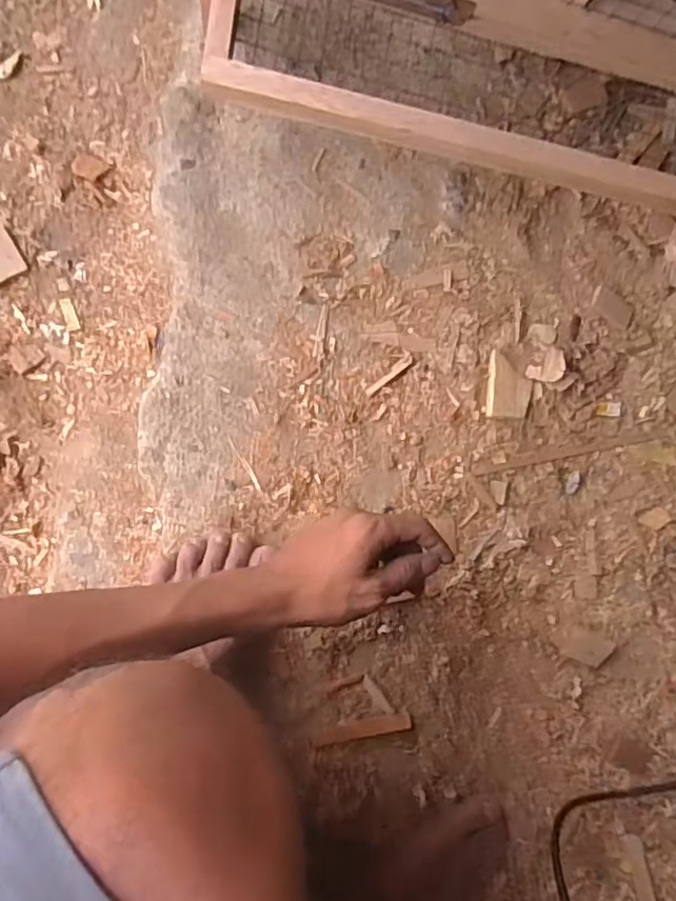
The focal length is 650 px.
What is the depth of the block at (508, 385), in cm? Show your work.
Edge pixels: (499, 350), (493, 419)
True size ≈ 6.1 cm
Size in the image = √((499 - 493)² + (419 - 350)²) = 69 px
Depth = focal length × true size / size in the image = 650 × 6.1 / 69 = 57.5 cm
